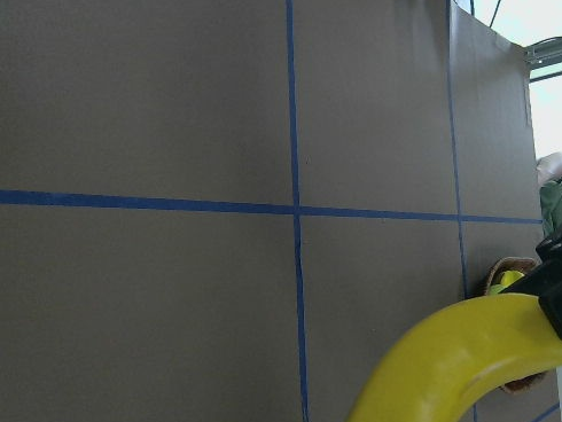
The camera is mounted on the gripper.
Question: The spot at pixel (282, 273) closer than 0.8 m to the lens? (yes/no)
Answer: Yes.

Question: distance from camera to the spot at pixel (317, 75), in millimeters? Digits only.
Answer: 658

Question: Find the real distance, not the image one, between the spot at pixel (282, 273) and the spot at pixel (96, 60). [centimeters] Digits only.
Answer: 28.4

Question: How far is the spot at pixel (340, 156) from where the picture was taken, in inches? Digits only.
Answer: 26.7

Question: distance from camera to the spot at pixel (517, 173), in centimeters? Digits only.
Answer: 109.7

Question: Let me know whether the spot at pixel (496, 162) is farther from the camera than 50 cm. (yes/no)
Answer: Yes.

